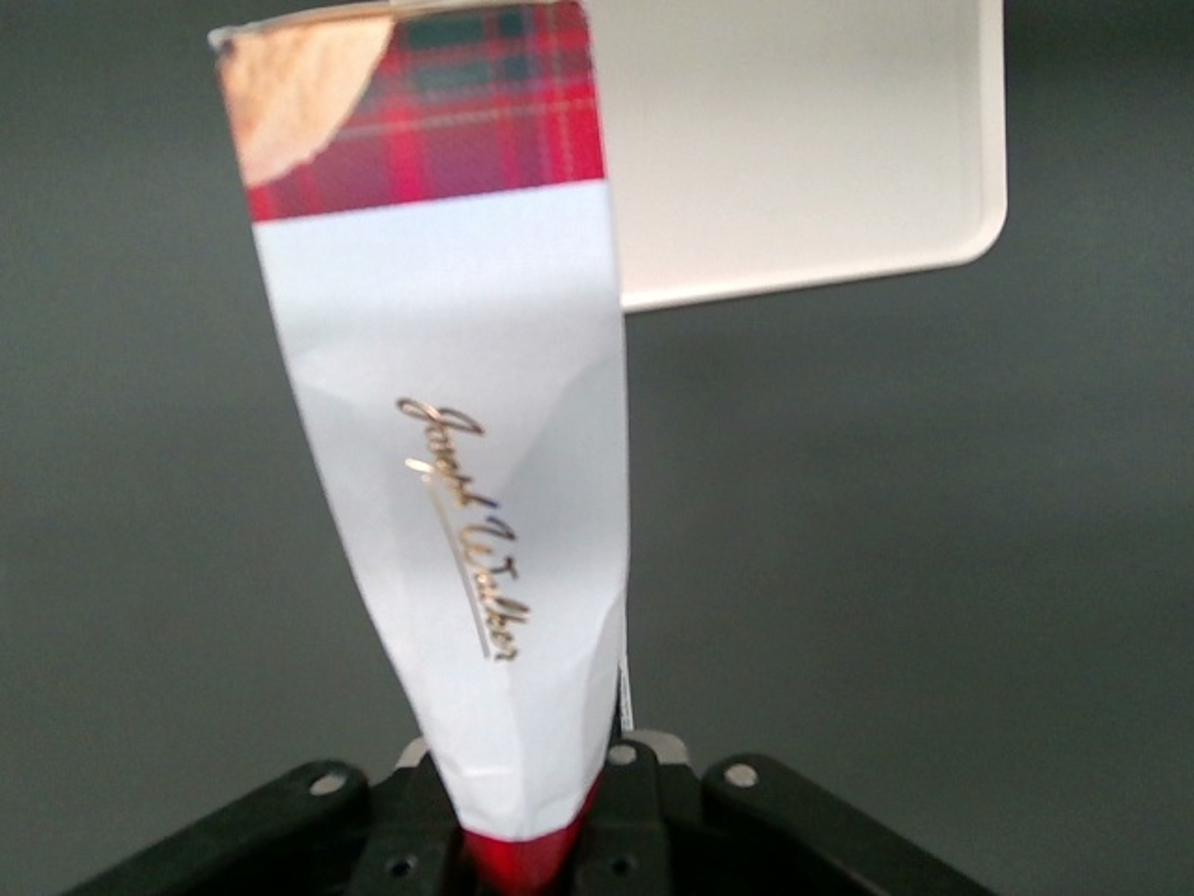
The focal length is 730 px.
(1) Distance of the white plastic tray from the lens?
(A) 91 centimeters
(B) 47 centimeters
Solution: (B)
